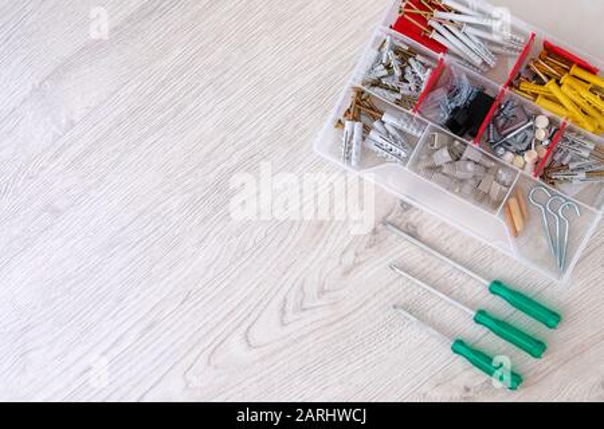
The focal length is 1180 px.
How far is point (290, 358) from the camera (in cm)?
94.6
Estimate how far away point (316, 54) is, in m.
0.94
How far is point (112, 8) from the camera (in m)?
0.96
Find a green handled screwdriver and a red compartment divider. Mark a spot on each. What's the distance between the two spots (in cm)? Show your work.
Green handled screwdriver: pixel (494, 287), depth ≈ 91.4 cm
Red compartment divider: pixel (489, 117), depth ≈ 89.3 cm
Difference across the image ≈ 13.1 cm
Depth difference = 91.4 - 89.3 = 2.1 cm
Straight-line distance = √(difference across the image² + depth difference²) = √(13.1² + 2.1²) = 13.3 cm
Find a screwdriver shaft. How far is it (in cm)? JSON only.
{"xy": [436, 254], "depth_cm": 92.5}
